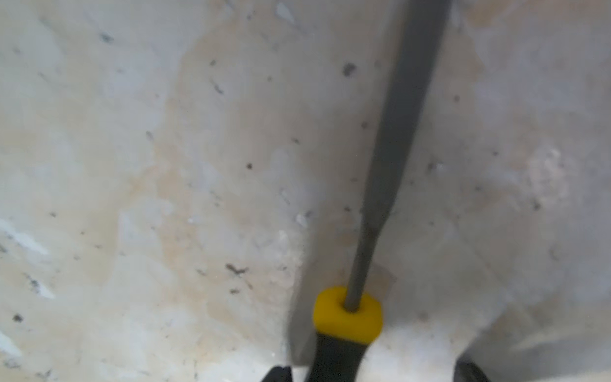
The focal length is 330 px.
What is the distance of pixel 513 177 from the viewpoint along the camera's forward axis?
0.060 meters

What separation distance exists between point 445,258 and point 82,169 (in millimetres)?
86

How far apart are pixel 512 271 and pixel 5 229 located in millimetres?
128

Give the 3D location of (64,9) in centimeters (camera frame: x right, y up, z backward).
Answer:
(-4.4, 3.2, -7.1)

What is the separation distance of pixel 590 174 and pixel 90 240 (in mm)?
117

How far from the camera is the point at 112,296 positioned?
10.2 centimetres

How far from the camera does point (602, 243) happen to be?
6.0 centimetres

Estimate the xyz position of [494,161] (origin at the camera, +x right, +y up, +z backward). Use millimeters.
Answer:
(37, 6, -60)

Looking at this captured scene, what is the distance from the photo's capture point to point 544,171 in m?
0.058

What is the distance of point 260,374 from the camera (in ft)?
0.336

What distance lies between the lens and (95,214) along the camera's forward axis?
91 millimetres

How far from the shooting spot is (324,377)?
0.265 ft

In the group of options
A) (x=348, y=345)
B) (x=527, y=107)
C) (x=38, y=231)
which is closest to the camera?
(x=527, y=107)

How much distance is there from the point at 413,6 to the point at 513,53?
0.061 ft

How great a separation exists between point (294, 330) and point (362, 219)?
3.8cm

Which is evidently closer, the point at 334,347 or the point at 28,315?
the point at 334,347

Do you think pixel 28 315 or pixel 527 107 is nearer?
pixel 527 107

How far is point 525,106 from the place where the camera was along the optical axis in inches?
2.15

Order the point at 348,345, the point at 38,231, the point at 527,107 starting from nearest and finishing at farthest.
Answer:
the point at 527,107 < the point at 348,345 < the point at 38,231

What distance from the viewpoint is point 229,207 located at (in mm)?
80

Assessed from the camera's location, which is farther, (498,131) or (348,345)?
(348,345)

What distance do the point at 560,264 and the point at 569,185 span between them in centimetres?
1.8

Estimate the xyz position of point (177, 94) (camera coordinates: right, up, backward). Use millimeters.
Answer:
(-25, 18, -72)
